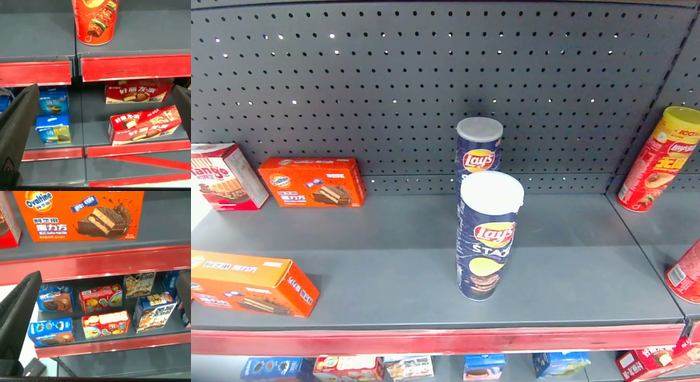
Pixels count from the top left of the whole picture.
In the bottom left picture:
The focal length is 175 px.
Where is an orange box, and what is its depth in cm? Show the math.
Location: (79, 215)
Edges: (23, 216), (139, 216)
Span in pixels = 139 - 23 = 116 px
Real span: about 16.8 cm
Distance = focal length * real span / span in pixels = 175 * 16.8 / 116 = 25.3 cm
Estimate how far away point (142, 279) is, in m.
0.60
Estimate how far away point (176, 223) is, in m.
0.30
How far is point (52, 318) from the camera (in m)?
0.64
